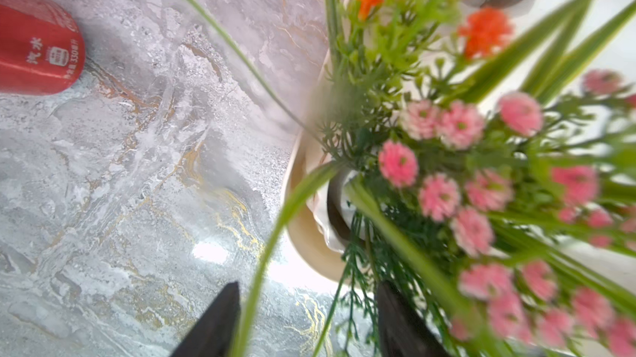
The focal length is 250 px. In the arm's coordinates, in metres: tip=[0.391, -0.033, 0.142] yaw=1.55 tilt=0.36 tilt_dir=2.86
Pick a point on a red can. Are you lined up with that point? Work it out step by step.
Red can: pixel (19, 49)
Spot straight below the gripper: (295, 192)
Gap right in the picture ≈ -0.157 m
Gap up in the picture ≈ 0.097 m
Picture right, in the arm's axes = (cos(yaw), sin(yaw)) = (cos(1.55), sin(1.55)) = (0.021, 1.000)
Picture up, in the arm's axes = (-sin(yaw), cos(yaw)) = (-1.000, 0.021)
Move = gap right × picture right + gap up × picture up = -0.157 × (0.021, 1.000) + 0.097 × (-1.000, 0.021) = (-0.100, -0.155) m
New position = tip + move = (0.391, -0.033) + (-0.100, -0.155) = (0.291, -0.188) m
Distance to move = √((-0.100)² + (-0.155)²) = 0.184 m
Lined up (within 0.02 m)? 0.184 ≥ 0.02, so no
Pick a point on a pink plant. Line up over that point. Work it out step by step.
Pink plant: pixel (398, 161)
Spot straight below the gripper: (295, 192)
Gap right in the picture ≈ 0.021 m
Gap up in the picture ≈ 0.051 m
Picture right, in the arm's axes = (cos(yaw), sin(yaw)) = (cos(1.55), sin(1.55)) = (0.021, 1.000)
Picture up, in the arm's axes = (-sin(yaw), cos(yaw)) = (-1.000, 0.021)
Move = gap right × picture right + gap up × picture up = 0.021 × (0.021, 1.000) + 0.051 × (-1.000, 0.021) = (-0.051, 0.022) m
New position = tip + move = (0.391, -0.033) + (-0.051, 0.022) = (0.340, -0.011) m
Distance to move = √((-0.051)² + 0.022²) = 0.056 m
Lined up already (within 0.02 m)? 0.056 ≥ 0.02, so no
